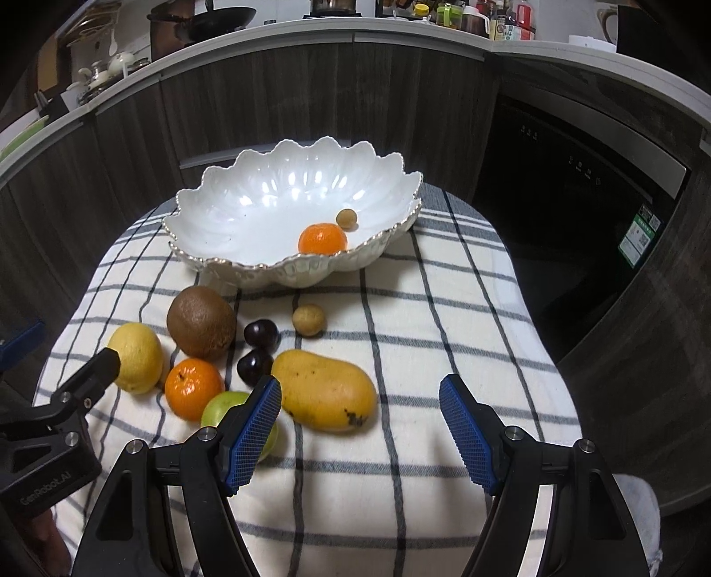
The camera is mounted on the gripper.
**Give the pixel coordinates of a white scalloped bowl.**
<249, 209>

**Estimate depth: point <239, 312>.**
Looks like 23.6 cm.

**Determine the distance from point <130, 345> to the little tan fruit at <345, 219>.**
Around 23.9 cm, point to point.

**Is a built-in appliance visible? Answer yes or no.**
yes

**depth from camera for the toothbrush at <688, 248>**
I don't see any toothbrush in this image.

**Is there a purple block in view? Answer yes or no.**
no

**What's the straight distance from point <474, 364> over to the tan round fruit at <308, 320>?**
Estimated: 13.8 cm.

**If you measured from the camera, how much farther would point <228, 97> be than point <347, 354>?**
Depth difference is 33.9 cm.

